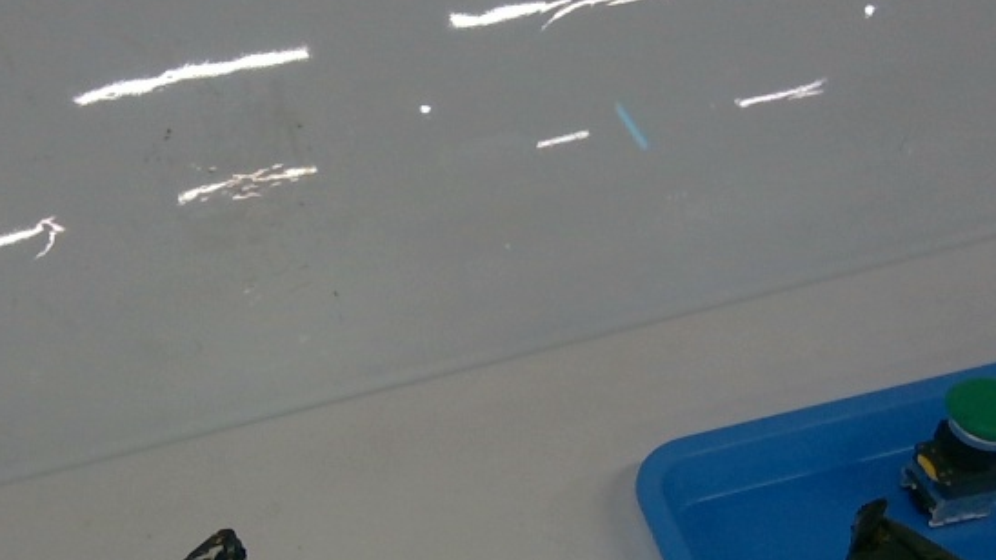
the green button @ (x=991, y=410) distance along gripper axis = 8.0 inches
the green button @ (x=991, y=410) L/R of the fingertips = Right
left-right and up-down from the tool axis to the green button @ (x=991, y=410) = 8.6 inches to the right, 4.2 inches down
